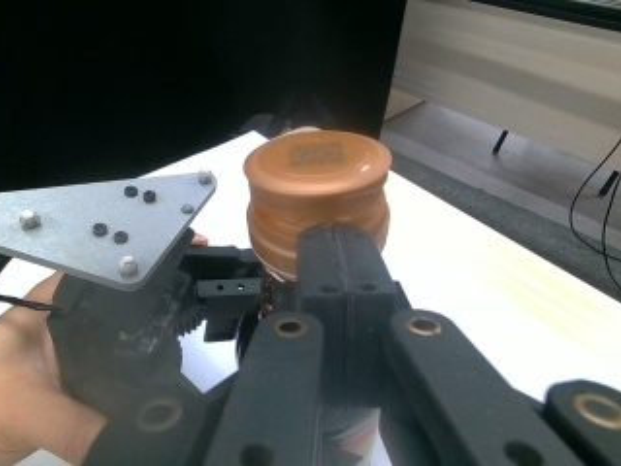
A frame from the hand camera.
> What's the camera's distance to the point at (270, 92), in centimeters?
It's about 119.4 centimeters away.
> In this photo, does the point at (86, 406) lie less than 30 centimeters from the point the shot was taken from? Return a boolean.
True
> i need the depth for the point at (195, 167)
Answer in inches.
Its depth is about 21.5 inches.
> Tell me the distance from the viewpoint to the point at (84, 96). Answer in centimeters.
Maybe 87.1 centimeters.
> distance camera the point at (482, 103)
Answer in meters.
1.483 meters or so.
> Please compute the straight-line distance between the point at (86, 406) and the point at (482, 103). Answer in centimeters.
Around 157.9 centimeters.
